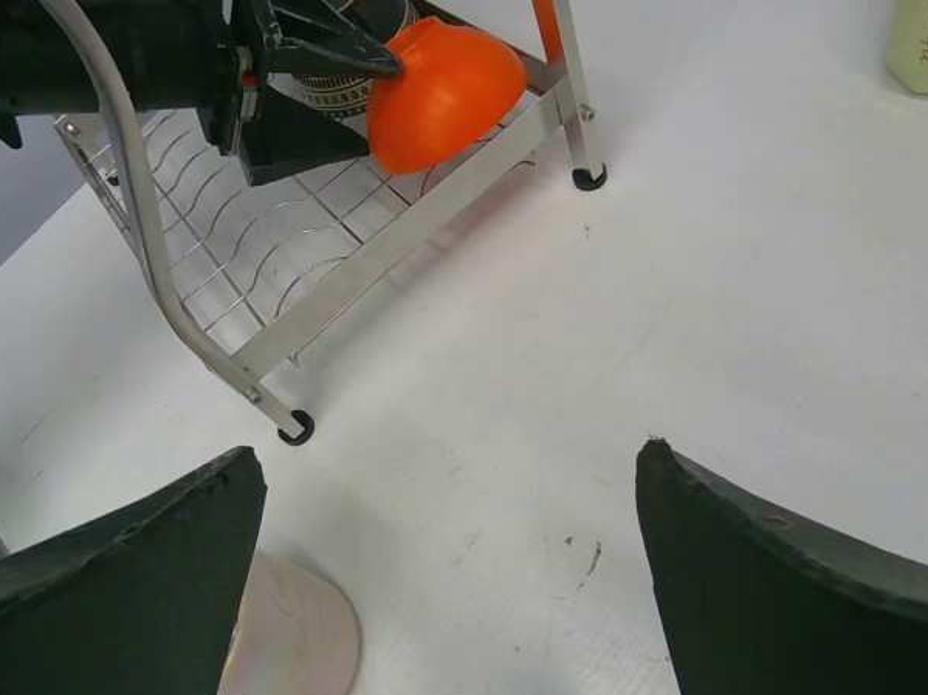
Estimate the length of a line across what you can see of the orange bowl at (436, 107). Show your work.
Real size: about 9.9 cm
Opposite edges: (369, 134), (502, 41)
Size in pixels = sqrt((502 - 369)^2 + (134 - 41)^2) = 162 px
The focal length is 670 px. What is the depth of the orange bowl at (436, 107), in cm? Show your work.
Distance = focal length * real size / size in pixels = 670 * 9.9 / 162 = 40.9 cm
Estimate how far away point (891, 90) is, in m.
0.417
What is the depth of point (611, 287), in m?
0.414
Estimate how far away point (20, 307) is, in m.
0.595
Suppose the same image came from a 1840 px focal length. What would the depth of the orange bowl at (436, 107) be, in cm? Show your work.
Distance = focal length * real size / size in pixels = 1840 * 9.9 / 162 = 112.4 cm
